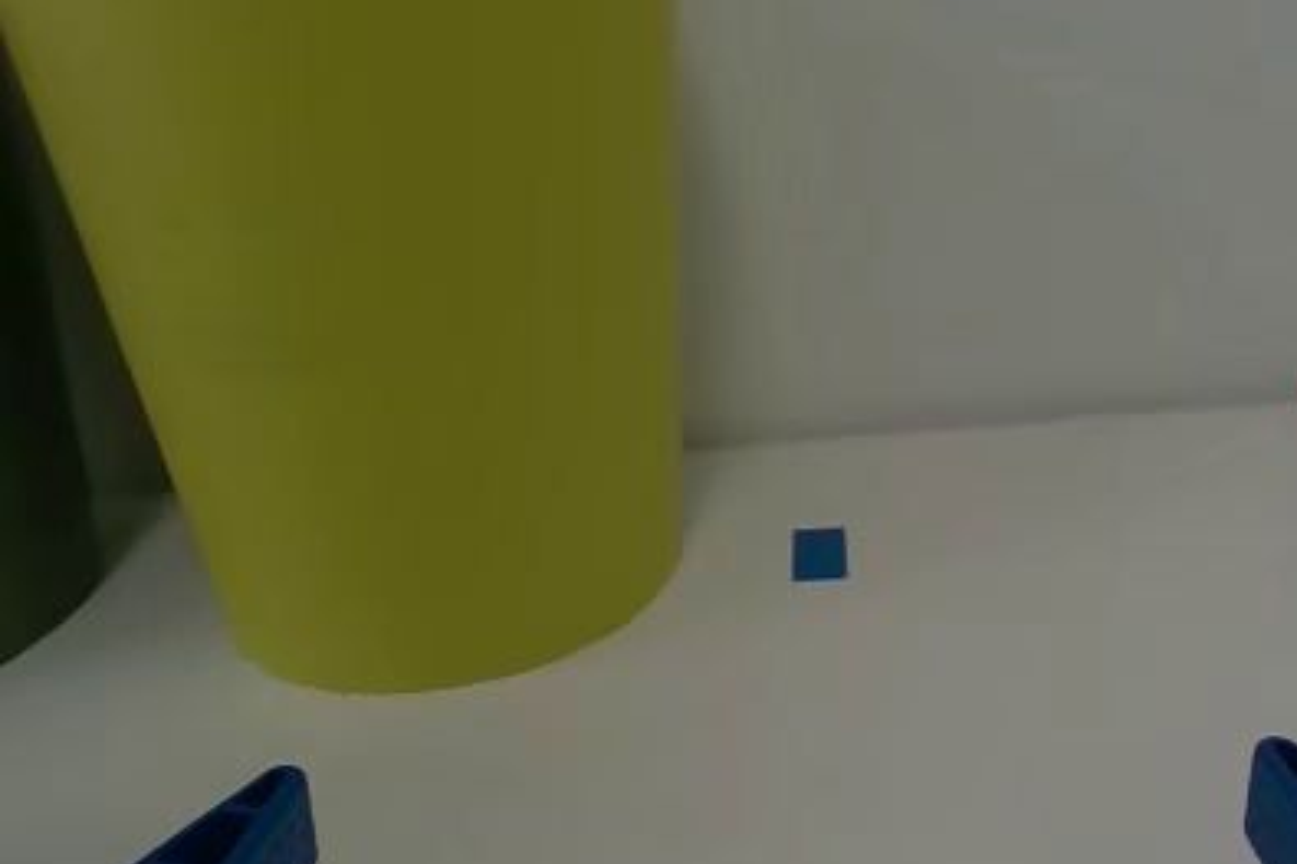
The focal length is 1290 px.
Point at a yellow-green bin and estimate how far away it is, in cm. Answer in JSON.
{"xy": [392, 267], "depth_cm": 33.8}
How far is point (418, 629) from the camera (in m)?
0.383
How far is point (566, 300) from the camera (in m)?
0.367
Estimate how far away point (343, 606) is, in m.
0.379
